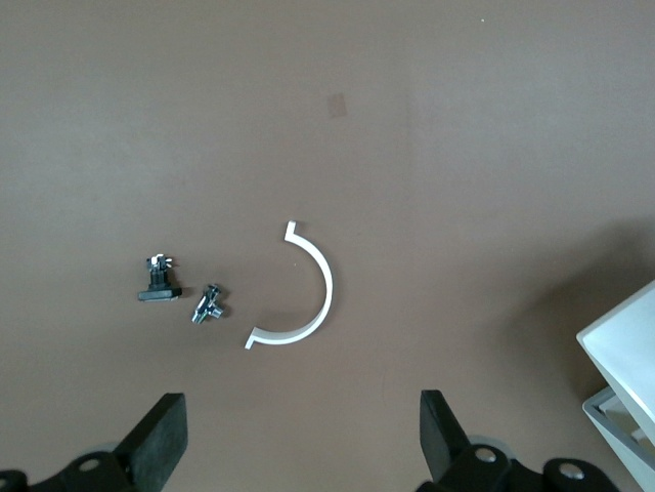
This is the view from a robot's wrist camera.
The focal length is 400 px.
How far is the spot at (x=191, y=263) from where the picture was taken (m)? Approx. 0.568 metres
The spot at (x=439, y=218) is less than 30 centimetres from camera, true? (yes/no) No
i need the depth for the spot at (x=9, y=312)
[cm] Approx. 58.7 centimetres
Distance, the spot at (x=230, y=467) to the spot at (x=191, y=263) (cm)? Approx. 33.1 centimetres
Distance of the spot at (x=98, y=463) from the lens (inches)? Approx. 4.1 inches
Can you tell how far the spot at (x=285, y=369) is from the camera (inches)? Approx. 23.3 inches
